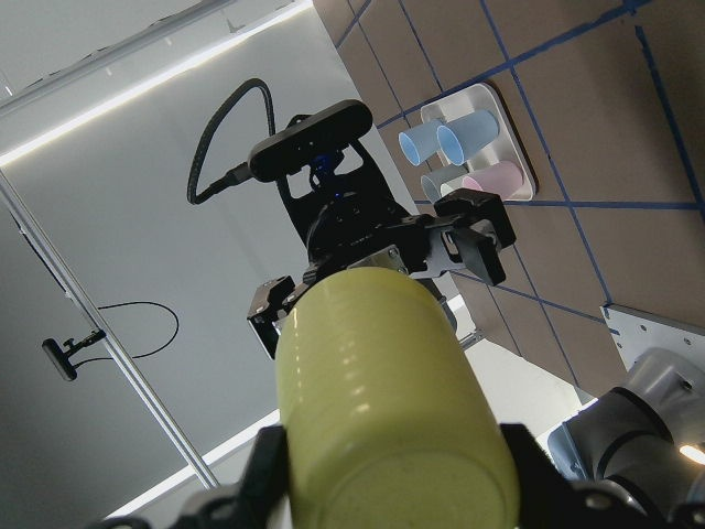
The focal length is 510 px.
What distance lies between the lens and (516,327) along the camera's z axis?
131.3cm

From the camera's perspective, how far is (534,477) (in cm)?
12.2

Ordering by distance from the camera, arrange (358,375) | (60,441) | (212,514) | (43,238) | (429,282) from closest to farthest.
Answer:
(212,514)
(358,375)
(429,282)
(43,238)
(60,441)

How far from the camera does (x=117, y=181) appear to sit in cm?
179.9

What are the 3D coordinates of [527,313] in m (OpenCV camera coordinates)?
(0.403, 0.115, 1.199)

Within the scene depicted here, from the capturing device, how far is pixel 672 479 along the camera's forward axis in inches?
23.16

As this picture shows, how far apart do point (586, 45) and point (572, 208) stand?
0.917 ft

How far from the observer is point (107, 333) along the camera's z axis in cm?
131.4

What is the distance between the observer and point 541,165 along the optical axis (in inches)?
32.66

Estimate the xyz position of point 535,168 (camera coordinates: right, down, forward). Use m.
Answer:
(0.299, -0.159, 0.847)

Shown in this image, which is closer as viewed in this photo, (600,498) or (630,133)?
(600,498)

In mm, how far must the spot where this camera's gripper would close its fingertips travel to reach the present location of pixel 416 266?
146

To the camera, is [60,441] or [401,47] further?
[60,441]

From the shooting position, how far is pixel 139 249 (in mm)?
1862

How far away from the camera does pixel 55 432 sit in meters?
1.941

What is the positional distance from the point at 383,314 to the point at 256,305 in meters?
0.171

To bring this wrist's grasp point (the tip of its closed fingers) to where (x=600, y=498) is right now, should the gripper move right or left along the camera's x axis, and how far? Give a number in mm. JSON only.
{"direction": "right", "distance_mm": 40}

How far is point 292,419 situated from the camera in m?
0.137

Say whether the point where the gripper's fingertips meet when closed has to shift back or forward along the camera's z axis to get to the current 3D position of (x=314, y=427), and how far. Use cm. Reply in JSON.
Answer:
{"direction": "back", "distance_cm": 3.6}

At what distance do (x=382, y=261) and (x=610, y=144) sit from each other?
513mm

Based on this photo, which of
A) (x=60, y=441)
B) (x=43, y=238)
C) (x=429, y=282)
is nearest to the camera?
(x=429, y=282)

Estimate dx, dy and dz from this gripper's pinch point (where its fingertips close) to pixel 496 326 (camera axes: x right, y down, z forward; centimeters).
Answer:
(38.5, 11.7, 127.9)

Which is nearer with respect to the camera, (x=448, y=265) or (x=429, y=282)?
(x=448, y=265)

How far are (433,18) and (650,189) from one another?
469 mm

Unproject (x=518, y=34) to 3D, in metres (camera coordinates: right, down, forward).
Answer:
(0.226, -0.318, 0.708)

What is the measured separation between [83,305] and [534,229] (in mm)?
1086

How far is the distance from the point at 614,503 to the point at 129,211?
1.937 m
